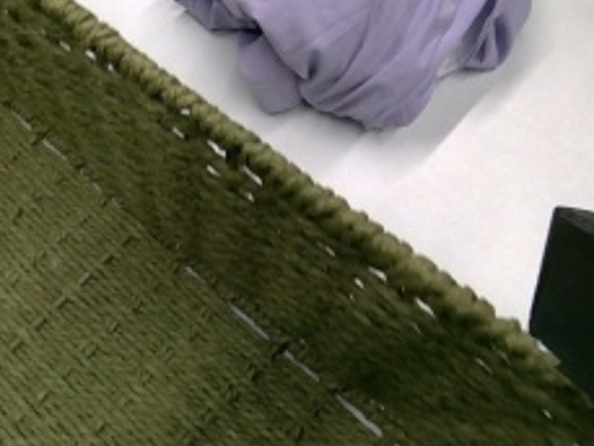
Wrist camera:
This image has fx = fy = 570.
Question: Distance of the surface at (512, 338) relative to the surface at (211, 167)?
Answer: 8 centimeters.

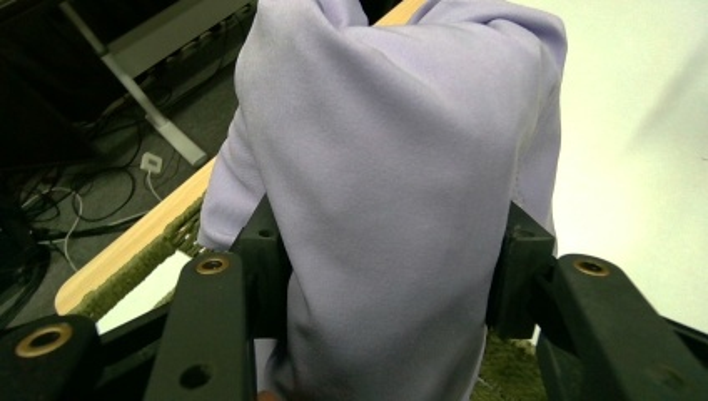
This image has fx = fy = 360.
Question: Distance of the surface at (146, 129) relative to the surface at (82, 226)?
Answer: 51 centimeters.

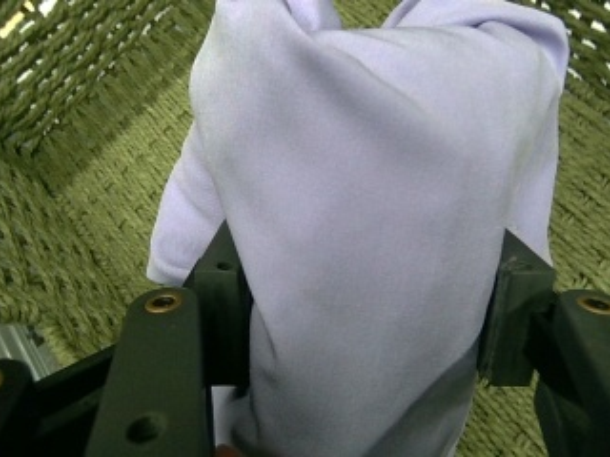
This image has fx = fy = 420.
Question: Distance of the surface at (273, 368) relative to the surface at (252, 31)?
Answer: 6 centimeters.

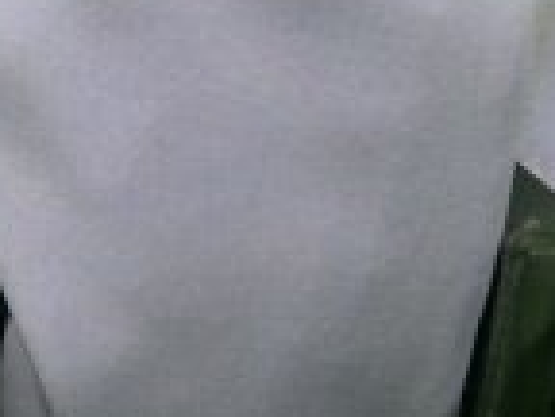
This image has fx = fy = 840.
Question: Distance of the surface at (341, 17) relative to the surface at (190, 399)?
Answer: 3 centimeters.

